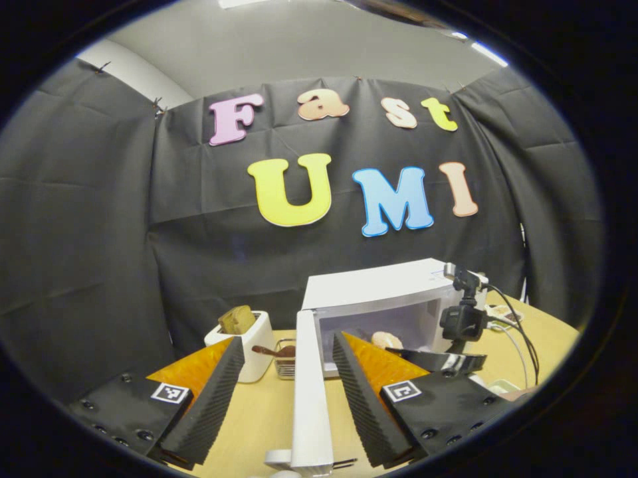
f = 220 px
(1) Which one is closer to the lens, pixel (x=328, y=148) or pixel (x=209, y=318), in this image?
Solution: Pixel (x=209, y=318)
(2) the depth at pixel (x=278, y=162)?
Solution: Approx. 83.5 centimetres
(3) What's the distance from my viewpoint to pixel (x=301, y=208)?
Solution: Approx. 82.5 centimetres
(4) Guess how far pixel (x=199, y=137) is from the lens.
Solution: Approx. 80.0 centimetres
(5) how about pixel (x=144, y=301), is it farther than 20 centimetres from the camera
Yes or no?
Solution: Yes
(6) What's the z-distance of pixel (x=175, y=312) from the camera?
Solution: Approx. 71.5 centimetres
